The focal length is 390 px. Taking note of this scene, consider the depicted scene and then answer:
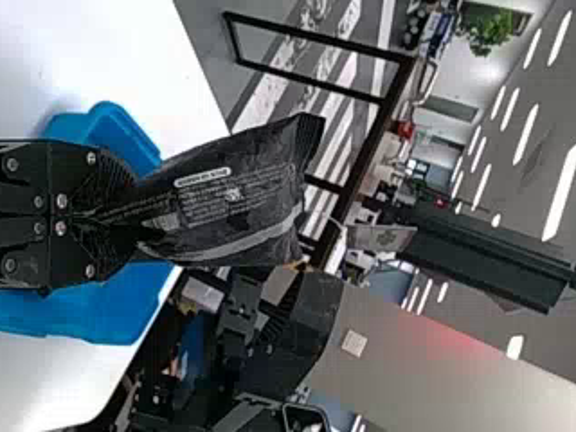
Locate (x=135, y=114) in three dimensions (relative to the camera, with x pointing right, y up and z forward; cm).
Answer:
(-20.4, 13.7, 50.8)

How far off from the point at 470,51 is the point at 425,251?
26.251 ft

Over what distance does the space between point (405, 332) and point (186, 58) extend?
2.14 meters

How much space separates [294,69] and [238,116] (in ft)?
2.64

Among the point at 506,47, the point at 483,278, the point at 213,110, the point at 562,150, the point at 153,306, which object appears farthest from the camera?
the point at 506,47

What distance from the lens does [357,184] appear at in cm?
144.8

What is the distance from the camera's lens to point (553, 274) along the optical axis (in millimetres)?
1737

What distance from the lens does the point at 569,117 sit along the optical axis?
17.035 ft

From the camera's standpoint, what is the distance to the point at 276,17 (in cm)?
240.5

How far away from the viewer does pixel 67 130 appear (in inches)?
14.15

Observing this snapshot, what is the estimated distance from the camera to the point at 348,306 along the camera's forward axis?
242.7cm

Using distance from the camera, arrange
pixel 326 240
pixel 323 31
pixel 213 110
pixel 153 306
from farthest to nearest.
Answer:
1. pixel 323 31
2. pixel 326 240
3. pixel 213 110
4. pixel 153 306

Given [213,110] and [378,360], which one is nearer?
[213,110]

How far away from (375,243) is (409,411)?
118.8 cm

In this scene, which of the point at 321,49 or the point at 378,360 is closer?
the point at 378,360

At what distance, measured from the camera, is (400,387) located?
2.22 meters

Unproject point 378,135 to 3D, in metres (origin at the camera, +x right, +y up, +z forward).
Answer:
(0.343, 0.306, 1.508)

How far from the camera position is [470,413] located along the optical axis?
6.915 ft

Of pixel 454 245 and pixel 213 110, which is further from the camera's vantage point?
pixel 454 245

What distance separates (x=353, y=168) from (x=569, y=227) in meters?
3.70

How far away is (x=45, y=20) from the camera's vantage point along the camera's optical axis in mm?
348

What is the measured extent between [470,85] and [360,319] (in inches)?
306.41

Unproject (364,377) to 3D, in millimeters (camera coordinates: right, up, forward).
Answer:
(437, -932, 2280)
